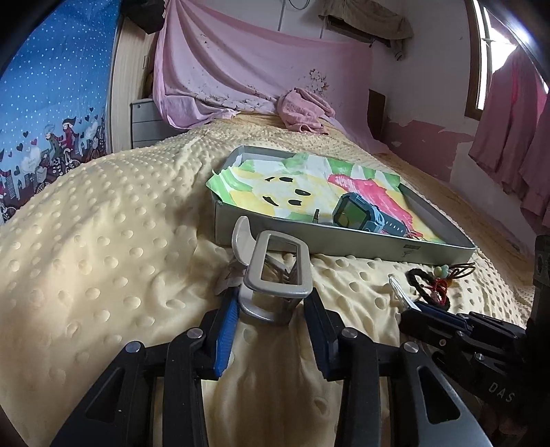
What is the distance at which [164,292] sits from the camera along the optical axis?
11.2 centimetres

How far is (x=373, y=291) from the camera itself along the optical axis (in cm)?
14.2

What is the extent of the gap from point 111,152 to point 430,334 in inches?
54.37

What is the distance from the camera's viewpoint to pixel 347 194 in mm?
200

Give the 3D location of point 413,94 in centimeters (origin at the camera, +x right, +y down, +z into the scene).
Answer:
(108.9, -111.3, 105.7)

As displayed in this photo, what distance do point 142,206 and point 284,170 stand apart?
0.803 ft

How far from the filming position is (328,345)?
73mm

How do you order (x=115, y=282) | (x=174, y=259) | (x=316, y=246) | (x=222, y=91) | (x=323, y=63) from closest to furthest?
(x=115, y=282), (x=174, y=259), (x=316, y=246), (x=222, y=91), (x=323, y=63)

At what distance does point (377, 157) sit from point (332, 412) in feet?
4.50

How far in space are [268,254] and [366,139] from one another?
1567 mm

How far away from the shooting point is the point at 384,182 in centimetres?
38.2

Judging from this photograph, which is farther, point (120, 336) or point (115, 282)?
point (115, 282)

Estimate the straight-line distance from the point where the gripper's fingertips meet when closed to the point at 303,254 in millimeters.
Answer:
32

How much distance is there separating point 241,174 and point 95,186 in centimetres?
19.8

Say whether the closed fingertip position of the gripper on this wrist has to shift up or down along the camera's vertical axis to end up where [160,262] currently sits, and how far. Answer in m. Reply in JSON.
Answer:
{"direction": "up", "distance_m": 0.019}

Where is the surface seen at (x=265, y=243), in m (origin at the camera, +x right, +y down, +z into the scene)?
(-0.004, 0.002, 0.130)

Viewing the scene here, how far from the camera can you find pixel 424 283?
16.3 cm

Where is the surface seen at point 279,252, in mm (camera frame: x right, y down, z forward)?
(6, 10, 165)

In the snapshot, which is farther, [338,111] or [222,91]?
[338,111]

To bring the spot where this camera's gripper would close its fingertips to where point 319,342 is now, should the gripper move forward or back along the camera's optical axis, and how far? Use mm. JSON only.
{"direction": "back", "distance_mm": 52}

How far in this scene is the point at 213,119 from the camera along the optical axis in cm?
97.9

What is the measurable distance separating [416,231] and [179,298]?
0.32 m

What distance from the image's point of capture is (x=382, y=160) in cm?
111.5

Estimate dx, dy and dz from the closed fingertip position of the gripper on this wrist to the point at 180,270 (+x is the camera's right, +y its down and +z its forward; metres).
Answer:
(-0.061, -0.014, 0.001)

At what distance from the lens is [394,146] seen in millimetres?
1418

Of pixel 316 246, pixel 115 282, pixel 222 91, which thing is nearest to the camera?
pixel 115 282

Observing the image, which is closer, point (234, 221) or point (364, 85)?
point (234, 221)
